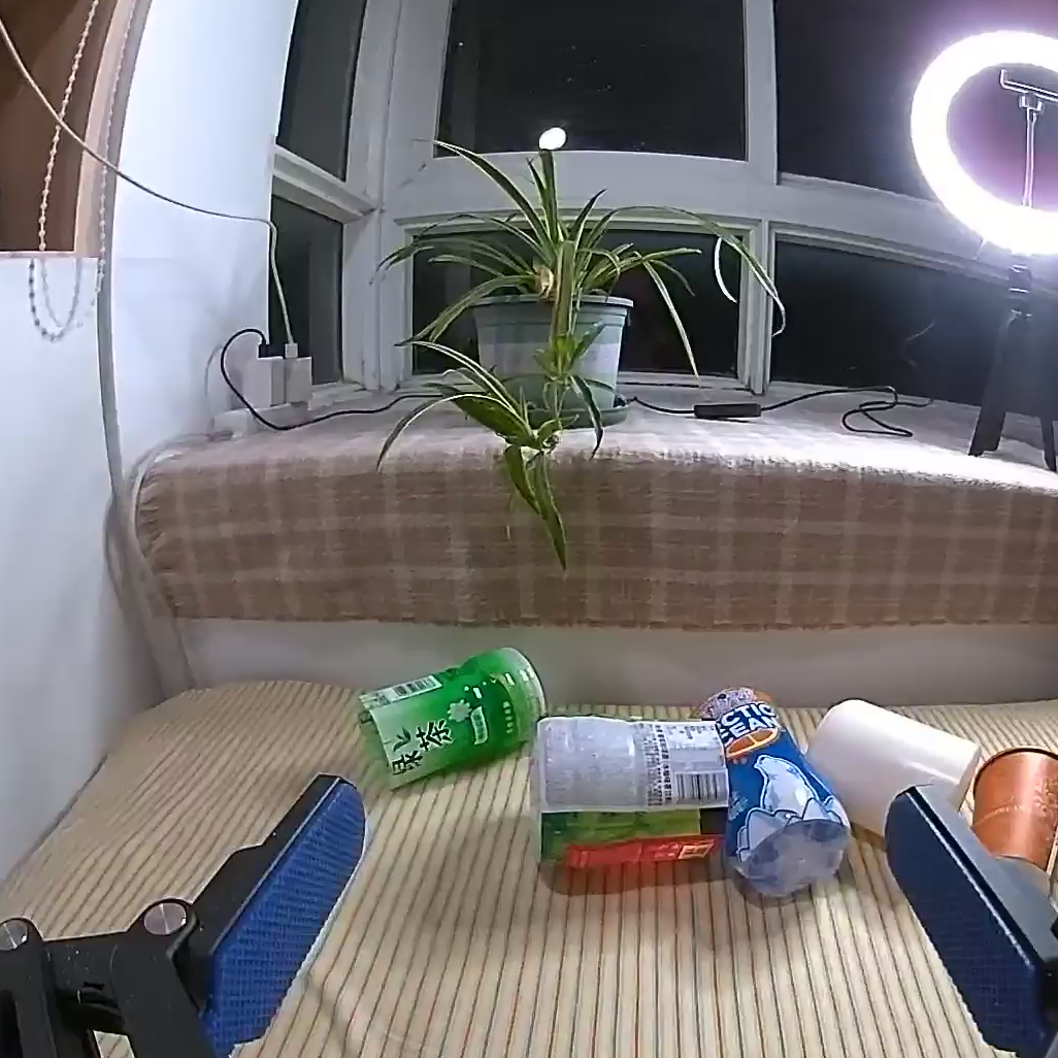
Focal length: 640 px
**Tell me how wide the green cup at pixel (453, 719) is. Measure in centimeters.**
6 cm

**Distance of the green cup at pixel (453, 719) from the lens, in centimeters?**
39 cm

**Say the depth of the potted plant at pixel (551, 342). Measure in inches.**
15 in

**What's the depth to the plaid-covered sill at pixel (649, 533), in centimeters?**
45 cm

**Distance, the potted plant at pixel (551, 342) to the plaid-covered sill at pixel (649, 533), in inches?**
6 in

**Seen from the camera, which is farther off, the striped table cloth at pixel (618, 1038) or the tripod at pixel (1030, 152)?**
the tripod

